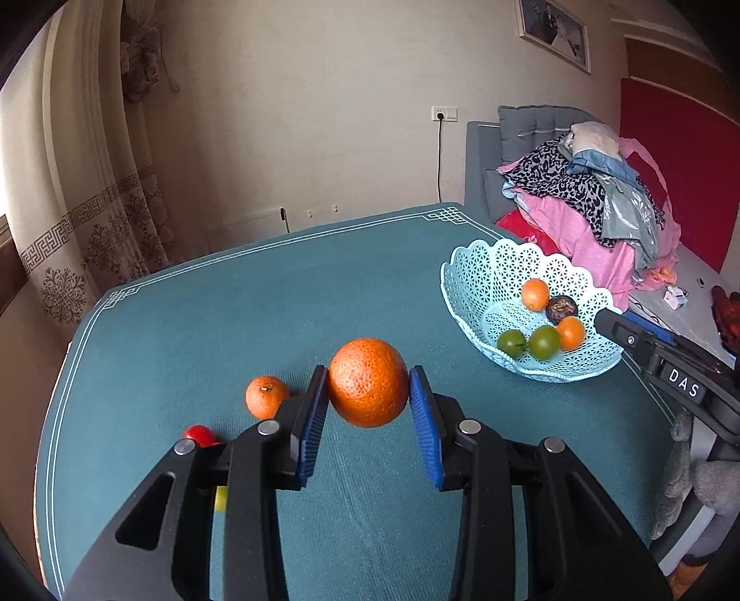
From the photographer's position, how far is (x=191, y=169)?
1.06 m

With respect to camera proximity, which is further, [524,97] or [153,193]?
[524,97]

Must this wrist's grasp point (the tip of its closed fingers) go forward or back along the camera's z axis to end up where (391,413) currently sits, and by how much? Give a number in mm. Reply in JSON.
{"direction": "back", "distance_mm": 22}

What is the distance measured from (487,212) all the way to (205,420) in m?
1.73

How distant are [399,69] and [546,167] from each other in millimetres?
954

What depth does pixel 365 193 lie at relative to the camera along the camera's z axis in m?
1.47

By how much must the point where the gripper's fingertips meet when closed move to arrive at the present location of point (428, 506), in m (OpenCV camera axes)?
(0.045, 0.113, 0.035)

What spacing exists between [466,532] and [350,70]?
61.51 inches

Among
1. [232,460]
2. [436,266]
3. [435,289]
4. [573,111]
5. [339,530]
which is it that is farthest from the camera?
[573,111]

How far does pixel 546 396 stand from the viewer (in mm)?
223

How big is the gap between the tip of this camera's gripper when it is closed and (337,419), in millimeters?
118

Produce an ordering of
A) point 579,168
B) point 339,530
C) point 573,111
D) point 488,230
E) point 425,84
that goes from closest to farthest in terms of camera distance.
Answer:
point 339,530 < point 488,230 < point 579,168 < point 425,84 < point 573,111

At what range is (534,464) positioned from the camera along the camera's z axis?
62 millimetres

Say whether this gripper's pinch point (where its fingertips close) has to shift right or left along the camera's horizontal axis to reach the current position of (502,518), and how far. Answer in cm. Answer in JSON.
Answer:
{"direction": "right", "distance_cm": 2.9}

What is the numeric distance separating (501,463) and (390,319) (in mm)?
258

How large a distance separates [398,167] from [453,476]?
1.60m

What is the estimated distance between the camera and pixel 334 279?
0.38 m

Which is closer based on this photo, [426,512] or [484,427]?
[484,427]

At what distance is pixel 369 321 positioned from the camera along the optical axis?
31.7 centimetres

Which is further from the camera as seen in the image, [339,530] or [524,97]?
[524,97]

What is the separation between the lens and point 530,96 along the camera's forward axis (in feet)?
4.52

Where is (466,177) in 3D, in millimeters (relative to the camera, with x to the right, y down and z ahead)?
(623, -790, 1587)

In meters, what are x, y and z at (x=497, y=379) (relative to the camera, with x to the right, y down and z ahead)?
(0.126, 0.072, 0.247)

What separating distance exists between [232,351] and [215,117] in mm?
1260

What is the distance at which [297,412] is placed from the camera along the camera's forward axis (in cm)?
8.9

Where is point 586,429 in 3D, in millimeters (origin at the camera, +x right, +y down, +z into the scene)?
(205, 117, 188)

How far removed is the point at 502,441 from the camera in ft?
0.23
